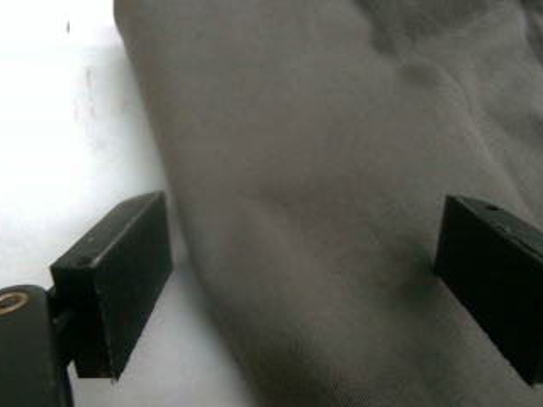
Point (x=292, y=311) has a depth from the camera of 9 centimetres.
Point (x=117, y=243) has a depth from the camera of 7 centimetres.
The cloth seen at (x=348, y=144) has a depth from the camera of 12 centimetres.
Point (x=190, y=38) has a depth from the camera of 12 centimetres.
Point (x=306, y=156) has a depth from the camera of 11 centimetres.
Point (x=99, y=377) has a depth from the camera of 6 centimetres.
